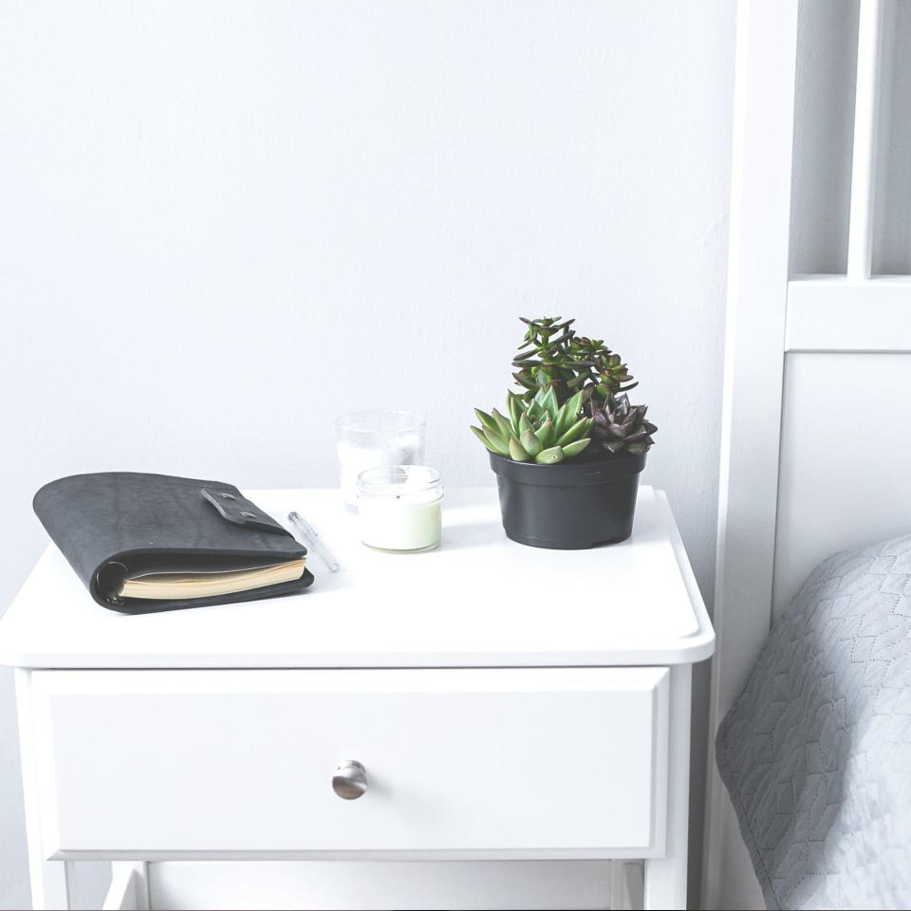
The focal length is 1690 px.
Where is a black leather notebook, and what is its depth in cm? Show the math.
Pixel: (168, 542)
Edge pixels: (37, 515), (308, 570)
Size in pixels = √((308 − 37)² + (570 − 515)²) = 277 px
Physical size ≈ 20.6 cm
Distance = focal length × physical size / size in pixels = 1690 × 20.6 / 277 = 125.7 cm
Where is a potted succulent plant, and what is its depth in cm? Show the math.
Pixel: (567, 442)
Edge pixels: (559, 317), (570, 548)
Size in pixels = √((570 − 559)² + (548 − 317)²) = 231 px
Physical size ≈ 18.3 cm
Distance = focal length × physical size / size in pixels = 1690 × 18.3 / 231 = 133.9 cm
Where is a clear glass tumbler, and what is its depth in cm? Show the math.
Pixel: (376, 444)
Edge pixels: (341, 468), (421, 416)
Size in pixels = √((421 − 341)² + (468 − 416)²) = 95 px
Physical size ≈ 8.1 cm
Distance = focal length × physical size / size in pixels = 1690 × 8.1 / 95 = 144.1 cm
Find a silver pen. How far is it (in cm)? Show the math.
Pixel: (313, 540)
Edge pixels: (290, 512), (338, 570)
Size in pixels = √((338 − 290)² + (570 − 512)²) = 75 px
Physical size ≈ 6.0 cm
Distance = focal length × physical size / size in pixels = 1690 × 6.0 / 75 = 135.2 cm
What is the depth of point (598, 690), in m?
1.191
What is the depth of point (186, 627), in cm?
121.8
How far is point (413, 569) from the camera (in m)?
1.313
